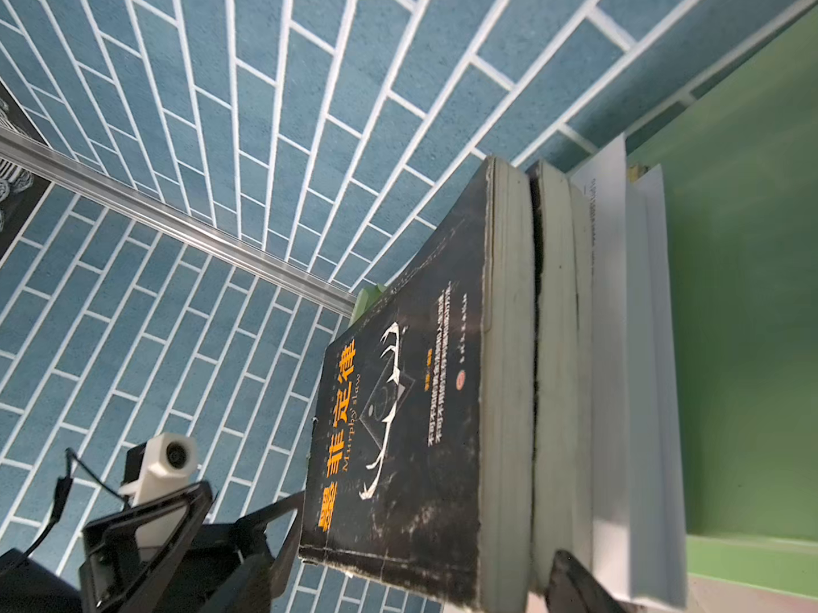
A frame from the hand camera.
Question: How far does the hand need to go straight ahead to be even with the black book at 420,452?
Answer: 5.1cm

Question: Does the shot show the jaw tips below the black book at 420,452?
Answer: yes

